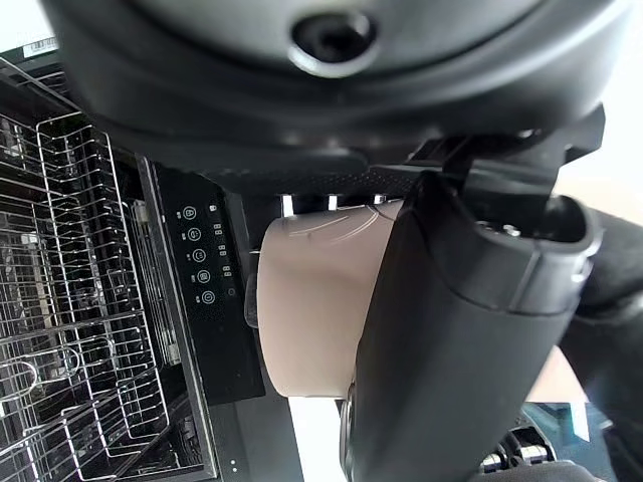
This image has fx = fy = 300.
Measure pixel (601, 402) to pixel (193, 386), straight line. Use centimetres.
40.8 cm
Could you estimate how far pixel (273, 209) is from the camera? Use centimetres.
12.2 cm
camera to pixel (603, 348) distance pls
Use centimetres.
8.3 cm
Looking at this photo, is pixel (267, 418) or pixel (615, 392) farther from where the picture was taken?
pixel (267, 418)
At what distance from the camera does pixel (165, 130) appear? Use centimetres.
5.3 cm
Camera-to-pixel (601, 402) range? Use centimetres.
8.9 cm
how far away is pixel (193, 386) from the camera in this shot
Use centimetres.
38.2 cm
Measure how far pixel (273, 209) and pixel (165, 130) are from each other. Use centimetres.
7.0 cm
